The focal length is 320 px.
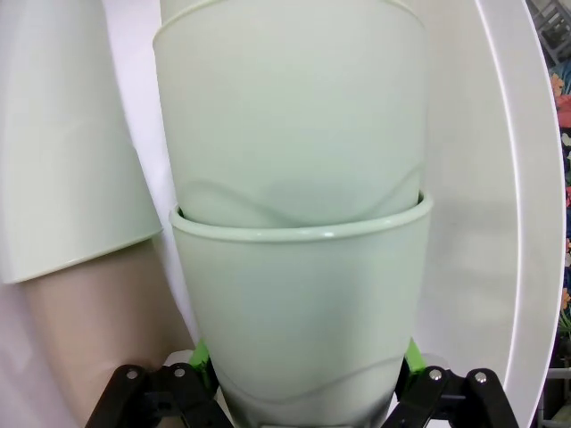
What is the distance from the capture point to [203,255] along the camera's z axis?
0.072m

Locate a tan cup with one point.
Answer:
(94, 331)

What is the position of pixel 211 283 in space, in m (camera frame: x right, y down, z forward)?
(-0.018, 0.014, 0.074)

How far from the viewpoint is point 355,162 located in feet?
0.208

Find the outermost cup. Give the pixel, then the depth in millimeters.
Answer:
[299,312], 69 millimeters

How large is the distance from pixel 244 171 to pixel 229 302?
31 mm

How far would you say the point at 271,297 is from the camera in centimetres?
6.9

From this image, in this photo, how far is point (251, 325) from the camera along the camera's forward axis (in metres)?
0.073

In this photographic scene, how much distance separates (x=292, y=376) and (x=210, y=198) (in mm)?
49

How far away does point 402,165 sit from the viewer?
0.069 meters

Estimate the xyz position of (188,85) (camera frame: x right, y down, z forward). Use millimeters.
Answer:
(-21, -31, 63)

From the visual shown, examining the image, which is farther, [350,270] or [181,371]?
[181,371]

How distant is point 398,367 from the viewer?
3.67 inches

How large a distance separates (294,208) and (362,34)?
0.126ft

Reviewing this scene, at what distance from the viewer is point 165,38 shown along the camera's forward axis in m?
0.061

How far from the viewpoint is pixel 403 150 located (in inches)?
2.68

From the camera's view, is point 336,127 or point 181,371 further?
point 181,371
